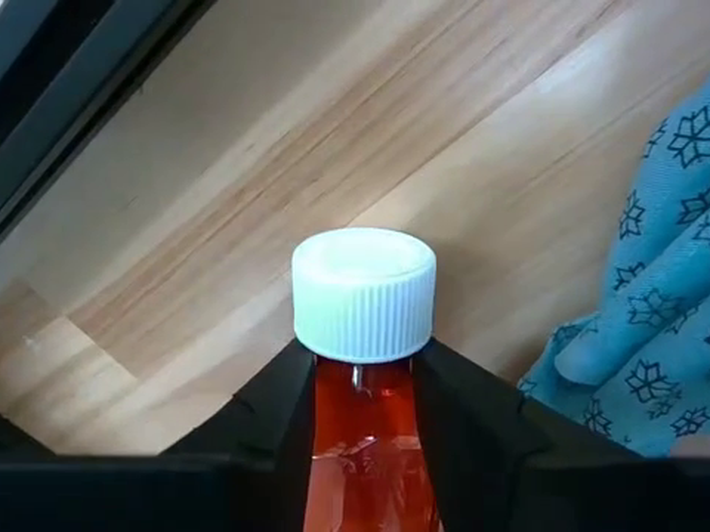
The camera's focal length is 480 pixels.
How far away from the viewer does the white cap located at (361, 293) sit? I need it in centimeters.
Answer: 8.8 cm.
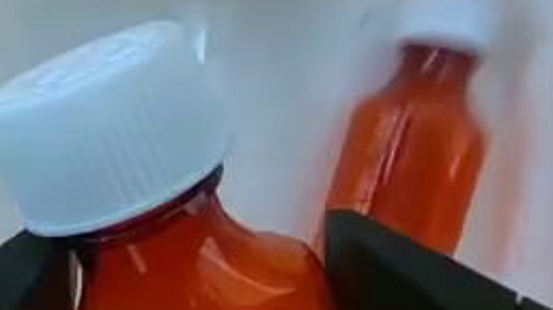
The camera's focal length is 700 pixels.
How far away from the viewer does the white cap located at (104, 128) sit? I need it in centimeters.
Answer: 8.4 cm.
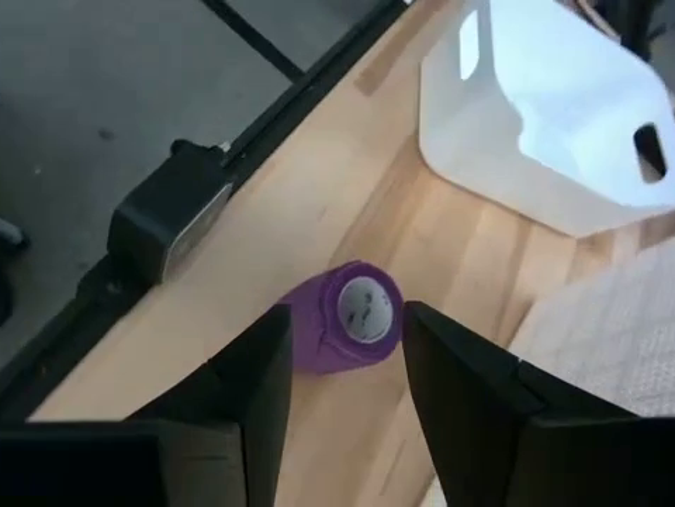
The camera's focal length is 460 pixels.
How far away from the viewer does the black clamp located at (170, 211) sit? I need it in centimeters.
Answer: 17.0 cm.
